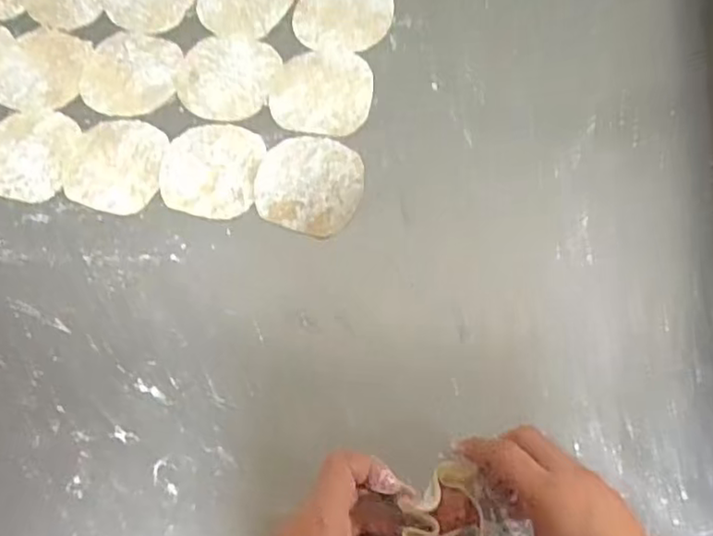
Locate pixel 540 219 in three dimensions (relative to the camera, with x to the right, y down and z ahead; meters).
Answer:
(0.133, -0.035, 0.466)

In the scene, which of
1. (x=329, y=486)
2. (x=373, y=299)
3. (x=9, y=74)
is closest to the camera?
(x=329, y=486)

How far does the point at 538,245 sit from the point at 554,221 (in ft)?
0.074

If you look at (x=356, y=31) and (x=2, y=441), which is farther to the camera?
(x=356, y=31)

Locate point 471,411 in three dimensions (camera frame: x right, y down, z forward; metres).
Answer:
(0.074, 0.093, 0.419)

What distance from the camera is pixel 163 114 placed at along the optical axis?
1.678 feet

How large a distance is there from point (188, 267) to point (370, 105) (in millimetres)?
187

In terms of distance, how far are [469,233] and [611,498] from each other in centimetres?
20.5

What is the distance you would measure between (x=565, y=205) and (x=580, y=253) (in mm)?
38

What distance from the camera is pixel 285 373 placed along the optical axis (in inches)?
16.83

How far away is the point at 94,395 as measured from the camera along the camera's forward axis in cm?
43.6

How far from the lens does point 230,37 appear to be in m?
0.536

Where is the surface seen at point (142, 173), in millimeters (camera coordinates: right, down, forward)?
(-163, -72, 494)

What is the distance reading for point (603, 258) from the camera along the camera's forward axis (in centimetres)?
45.2

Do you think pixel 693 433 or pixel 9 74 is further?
pixel 9 74

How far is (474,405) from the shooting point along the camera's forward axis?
420 mm

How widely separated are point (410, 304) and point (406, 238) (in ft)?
0.161

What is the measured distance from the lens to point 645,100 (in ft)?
1.620

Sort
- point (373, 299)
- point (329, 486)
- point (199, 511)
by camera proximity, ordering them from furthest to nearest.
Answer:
point (373, 299) → point (199, 511) → point (329, 486)

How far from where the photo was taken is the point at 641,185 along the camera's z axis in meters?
0.469

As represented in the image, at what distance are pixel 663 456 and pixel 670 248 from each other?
14.1cm

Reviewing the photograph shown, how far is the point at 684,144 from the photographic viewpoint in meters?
0.479

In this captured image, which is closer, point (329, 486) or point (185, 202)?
point (329, 486)
